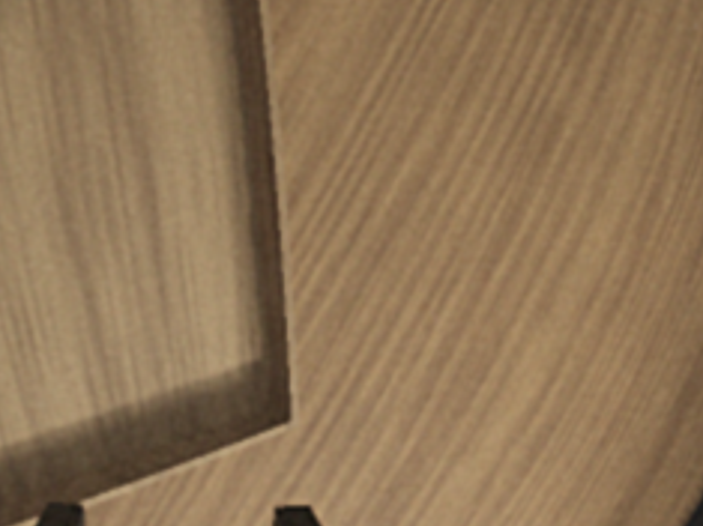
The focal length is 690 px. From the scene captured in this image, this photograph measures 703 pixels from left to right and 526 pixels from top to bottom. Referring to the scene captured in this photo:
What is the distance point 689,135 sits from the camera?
0.35m

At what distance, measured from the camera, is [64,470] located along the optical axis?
176 millimetres

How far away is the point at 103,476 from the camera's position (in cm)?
17.9

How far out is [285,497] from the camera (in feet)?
0.78

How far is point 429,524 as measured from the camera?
0.30m

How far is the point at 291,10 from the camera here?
18.5 cm

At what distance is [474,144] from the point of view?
0.24 metres

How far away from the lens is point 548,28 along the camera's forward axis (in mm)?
255

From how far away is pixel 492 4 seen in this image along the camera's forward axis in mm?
233
